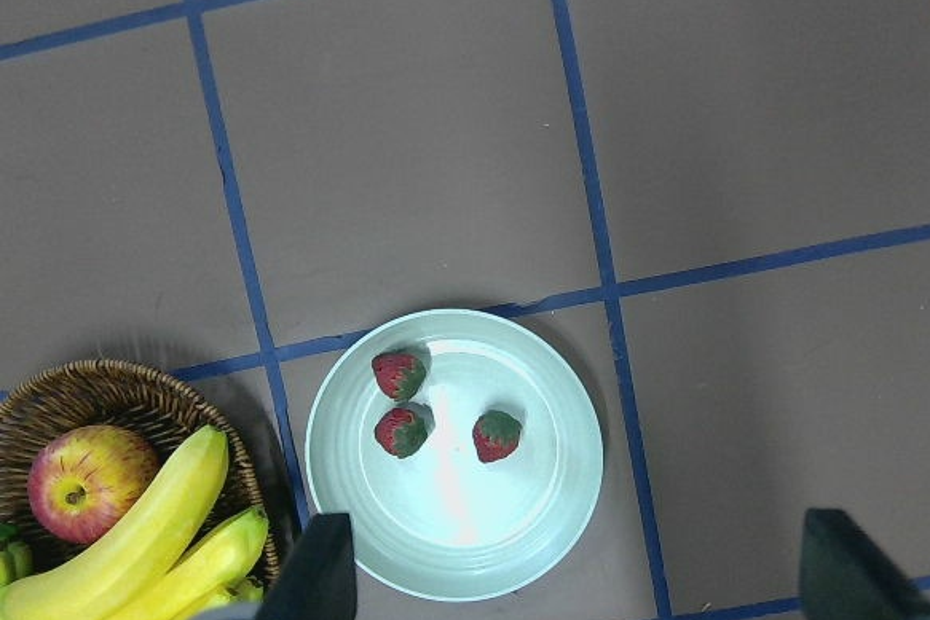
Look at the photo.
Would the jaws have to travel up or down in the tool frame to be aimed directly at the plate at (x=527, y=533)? Shift down.
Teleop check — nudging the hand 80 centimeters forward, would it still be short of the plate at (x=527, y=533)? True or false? False.
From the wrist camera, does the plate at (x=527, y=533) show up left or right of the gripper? My answer: left.
